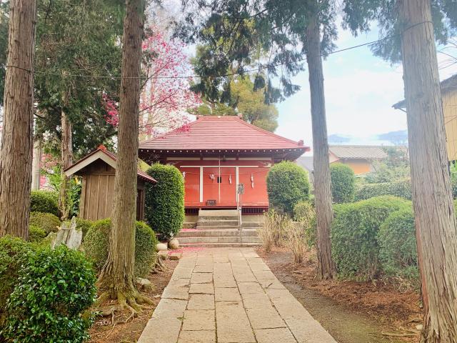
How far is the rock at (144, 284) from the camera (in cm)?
439.1
